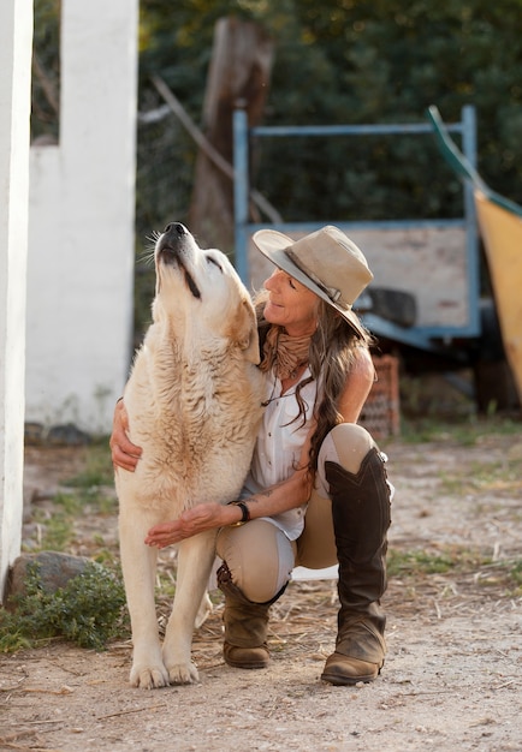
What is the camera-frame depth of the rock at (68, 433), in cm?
1470.3
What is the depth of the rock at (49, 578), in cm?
714.5
